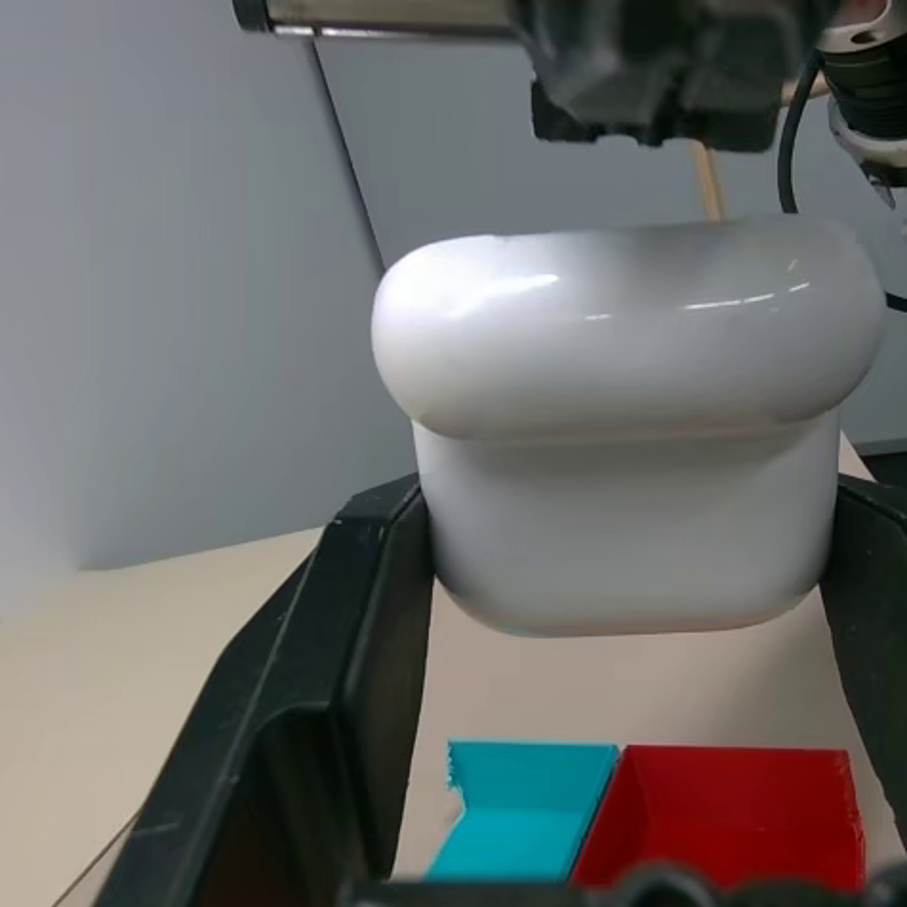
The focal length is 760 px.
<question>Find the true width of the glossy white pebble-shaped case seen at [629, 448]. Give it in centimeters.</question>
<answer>4.6 cm</answer>
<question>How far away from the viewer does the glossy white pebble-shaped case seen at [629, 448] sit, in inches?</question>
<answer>3.2 in</answer>
